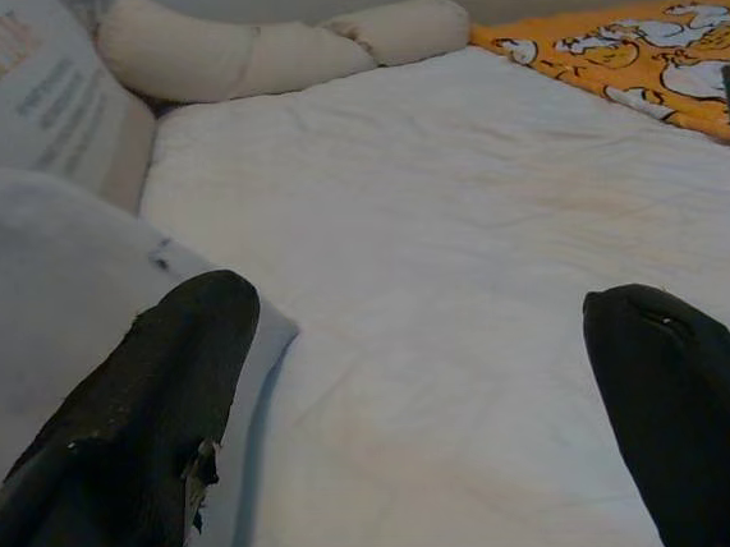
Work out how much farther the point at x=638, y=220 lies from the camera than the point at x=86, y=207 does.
The camera's distance to the point at x=638, y=220 is greater than its distance to the point at x=86, y=207 by 8.6 in.
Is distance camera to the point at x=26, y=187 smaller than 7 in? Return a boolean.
False
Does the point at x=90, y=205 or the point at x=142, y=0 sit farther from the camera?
Out of the point at x=90, y=205 and the point at x=142, y=0, the one further from the camera is the point at x=142, y=0.
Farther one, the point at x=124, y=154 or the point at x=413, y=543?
Of the point at x=124, y=154 and the point at x=413, y=543, the one farther from the camera is the point at x=124, y=154.
